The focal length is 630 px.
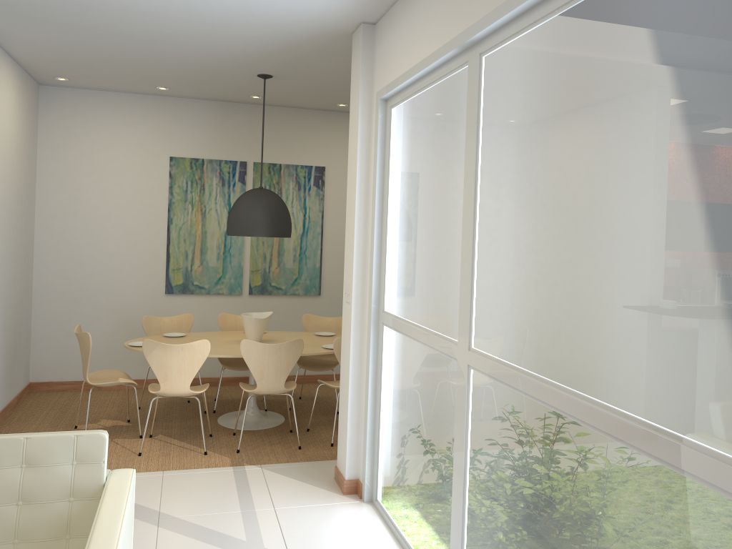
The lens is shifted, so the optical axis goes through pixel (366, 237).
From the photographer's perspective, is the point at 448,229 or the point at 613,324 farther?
the point at 448,229

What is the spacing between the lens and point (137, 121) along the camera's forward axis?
6823 millimetres

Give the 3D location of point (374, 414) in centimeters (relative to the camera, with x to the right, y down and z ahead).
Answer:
(5, 117, 416)

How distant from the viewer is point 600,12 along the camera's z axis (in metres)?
2.02

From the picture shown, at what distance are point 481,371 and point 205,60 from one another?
3.87 metres

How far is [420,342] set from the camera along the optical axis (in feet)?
11.3

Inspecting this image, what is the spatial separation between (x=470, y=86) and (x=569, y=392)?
4.82ft

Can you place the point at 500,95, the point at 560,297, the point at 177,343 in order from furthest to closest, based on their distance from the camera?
the point at 177,343, the point at 500,95, the point at 560,297

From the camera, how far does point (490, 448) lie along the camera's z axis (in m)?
2.64

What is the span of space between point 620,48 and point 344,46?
10.5 ft

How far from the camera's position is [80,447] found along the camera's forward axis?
252 cm

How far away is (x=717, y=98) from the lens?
1.56 m

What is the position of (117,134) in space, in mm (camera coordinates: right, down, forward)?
(-2659, -1103, 6773)

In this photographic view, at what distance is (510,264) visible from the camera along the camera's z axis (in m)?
2.53

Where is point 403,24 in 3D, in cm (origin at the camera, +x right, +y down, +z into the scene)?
(22, -125, 371)

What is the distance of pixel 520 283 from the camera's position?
8.04 feet

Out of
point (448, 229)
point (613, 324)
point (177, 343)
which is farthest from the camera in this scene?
point (177, 343)

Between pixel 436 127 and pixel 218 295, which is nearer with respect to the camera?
pixel 436 127

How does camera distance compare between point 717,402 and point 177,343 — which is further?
point 177,343

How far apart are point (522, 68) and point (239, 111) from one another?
5110 mm

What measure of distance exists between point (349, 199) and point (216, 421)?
8.88ft

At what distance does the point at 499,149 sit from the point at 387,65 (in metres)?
1.59

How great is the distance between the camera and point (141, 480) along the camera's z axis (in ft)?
14.4
